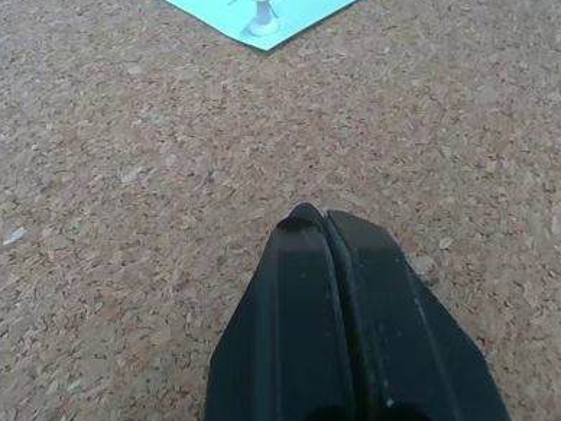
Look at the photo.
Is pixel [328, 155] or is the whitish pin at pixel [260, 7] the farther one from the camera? The farther one is the whitish pin at pixel [260, 7].
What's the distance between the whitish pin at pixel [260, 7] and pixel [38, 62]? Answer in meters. I'd say 0.061 m.
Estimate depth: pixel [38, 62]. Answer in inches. Somewhere near 5.5 in.
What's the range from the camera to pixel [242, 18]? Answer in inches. Approximately 6.0 in.
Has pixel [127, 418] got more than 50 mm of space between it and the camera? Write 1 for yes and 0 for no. 1
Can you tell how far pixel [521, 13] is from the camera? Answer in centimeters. Somewhere near 15.3 cm.
